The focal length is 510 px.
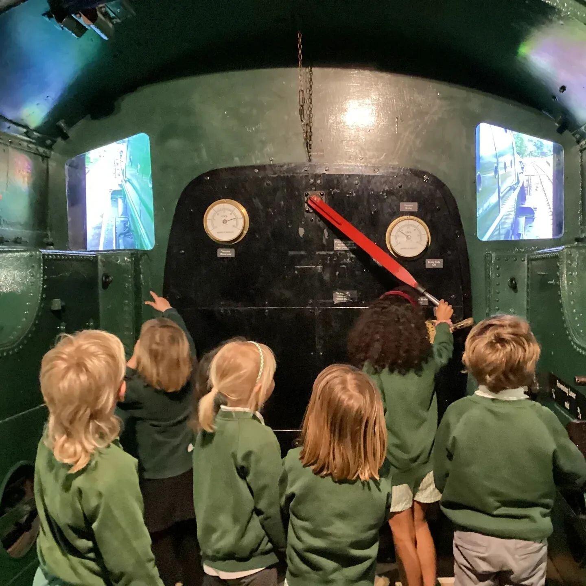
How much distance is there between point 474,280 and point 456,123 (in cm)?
100

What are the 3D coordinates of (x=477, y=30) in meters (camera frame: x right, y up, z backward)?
(1.01, 1.44, -2.78)

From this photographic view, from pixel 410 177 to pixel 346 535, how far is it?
87.0 inches

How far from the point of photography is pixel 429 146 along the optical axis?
3215 mm

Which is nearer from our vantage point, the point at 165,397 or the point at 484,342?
the point at 484,342

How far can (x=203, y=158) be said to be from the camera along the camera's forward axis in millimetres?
3279

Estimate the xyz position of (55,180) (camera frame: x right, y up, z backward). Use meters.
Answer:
(-1.58, 0.75, -3.37)

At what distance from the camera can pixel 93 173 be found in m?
3.52

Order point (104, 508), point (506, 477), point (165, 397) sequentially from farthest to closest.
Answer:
point (165, 397), point (506, 477), point (104, 508)

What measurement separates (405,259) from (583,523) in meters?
1.61

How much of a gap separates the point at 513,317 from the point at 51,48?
261 centimetres

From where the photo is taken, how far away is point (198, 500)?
5.48 ft

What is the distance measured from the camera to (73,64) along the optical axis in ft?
9.46

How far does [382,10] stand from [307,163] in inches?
36.8

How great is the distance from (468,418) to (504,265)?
5.21 ft

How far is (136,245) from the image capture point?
3494mm

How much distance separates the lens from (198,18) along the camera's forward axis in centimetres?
289

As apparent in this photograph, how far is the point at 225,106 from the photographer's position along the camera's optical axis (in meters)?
3.28

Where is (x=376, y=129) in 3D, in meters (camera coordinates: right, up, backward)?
(0.53, 1.04, -3.22)

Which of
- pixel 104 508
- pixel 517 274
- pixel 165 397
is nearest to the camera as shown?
pixel 104 508

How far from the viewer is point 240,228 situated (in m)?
3.12

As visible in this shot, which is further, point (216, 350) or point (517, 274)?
point (517, 274)
